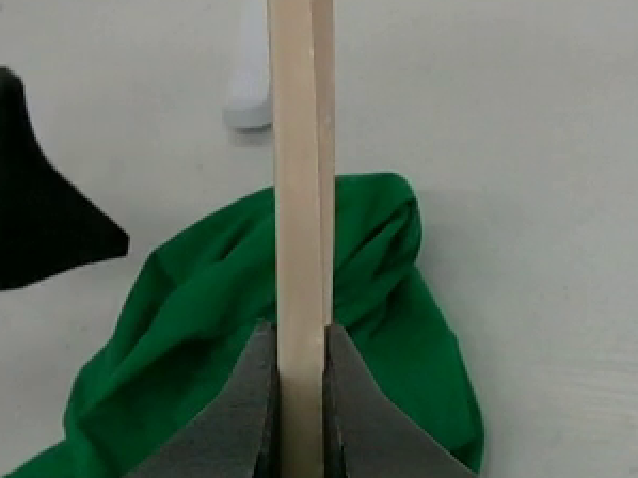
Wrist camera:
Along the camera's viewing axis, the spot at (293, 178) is 0.12 meters out.
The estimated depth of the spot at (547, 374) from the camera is 0.46 meters.
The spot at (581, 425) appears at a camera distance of 0.44 meters.
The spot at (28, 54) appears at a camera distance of 0.68 meters.
